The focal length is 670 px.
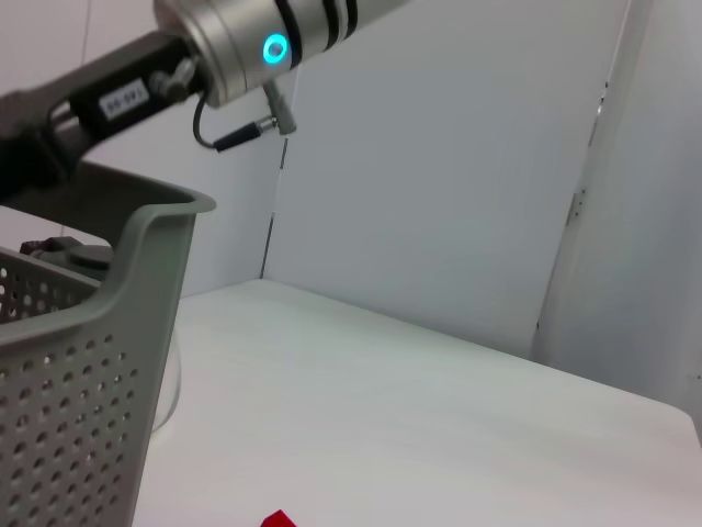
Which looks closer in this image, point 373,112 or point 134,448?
point 134,448

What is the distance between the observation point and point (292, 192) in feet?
3.169

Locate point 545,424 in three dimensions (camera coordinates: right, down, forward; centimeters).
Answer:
(19.9, 15.5, 66.3)

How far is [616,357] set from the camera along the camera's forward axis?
0.886 metres

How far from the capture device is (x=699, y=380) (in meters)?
0.862

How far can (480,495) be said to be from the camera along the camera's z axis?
0.501m

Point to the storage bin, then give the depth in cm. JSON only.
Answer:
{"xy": [77, 363], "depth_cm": 25.1}

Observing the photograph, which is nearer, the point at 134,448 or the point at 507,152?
the point at 134,448

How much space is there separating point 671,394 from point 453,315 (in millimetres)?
294

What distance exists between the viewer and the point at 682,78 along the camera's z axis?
81.6 cm

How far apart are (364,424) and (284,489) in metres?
0.139

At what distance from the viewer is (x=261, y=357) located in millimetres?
681

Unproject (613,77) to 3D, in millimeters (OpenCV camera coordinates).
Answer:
(334, -236, 836)

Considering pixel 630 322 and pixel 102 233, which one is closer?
pixel 102 233

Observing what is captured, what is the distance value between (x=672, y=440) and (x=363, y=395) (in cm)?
32.6

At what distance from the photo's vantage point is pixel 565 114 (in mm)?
842

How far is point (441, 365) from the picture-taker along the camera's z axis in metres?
0.773

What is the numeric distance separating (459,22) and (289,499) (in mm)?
654
